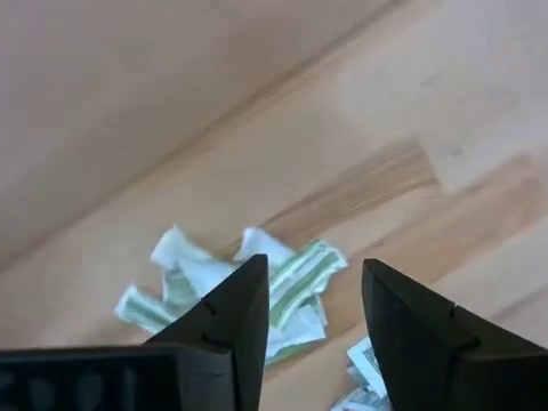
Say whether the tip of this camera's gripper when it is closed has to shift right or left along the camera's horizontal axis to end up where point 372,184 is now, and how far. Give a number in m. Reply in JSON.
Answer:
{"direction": "right", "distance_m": 0.038}

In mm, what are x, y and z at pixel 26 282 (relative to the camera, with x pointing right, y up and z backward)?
(-130, -41, -197)

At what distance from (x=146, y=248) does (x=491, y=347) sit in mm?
171

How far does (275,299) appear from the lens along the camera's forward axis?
0.662 ft

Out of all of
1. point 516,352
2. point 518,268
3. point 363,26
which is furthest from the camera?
point 518,268

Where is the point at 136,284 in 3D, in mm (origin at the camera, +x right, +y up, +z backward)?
(-74, -43, -201)

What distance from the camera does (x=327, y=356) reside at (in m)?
0.224

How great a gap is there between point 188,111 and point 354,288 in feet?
0.429

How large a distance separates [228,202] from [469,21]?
146 mm

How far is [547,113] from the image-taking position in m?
0.187

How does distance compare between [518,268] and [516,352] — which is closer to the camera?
[516,352]

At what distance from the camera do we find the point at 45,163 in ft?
0.590

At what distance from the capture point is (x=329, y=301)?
0.212 m

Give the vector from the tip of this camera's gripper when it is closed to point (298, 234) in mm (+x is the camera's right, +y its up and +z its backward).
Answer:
(0, 4, -90)

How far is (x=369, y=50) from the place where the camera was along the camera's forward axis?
17.3 centimetres

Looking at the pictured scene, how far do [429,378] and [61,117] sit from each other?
0.182 meters

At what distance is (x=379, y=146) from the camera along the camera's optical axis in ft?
0.614

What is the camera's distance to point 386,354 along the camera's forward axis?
87mm

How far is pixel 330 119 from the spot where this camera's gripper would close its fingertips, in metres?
0.097

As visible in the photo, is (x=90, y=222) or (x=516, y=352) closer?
(x=516, y=352)

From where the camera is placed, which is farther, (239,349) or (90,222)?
(90,222)

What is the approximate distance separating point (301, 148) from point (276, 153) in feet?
0.042

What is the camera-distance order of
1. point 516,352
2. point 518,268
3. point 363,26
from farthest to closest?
point 518,268 → point 363,26 → point 516,352

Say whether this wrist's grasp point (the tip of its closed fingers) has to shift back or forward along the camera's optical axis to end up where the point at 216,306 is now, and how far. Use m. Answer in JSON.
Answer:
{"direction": "back", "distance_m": 0.035}

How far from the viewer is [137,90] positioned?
0.567 ft

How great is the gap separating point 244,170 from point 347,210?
5.8 cm

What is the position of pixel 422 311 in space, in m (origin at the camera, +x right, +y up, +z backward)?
(0.029, -0.021, -0.072)
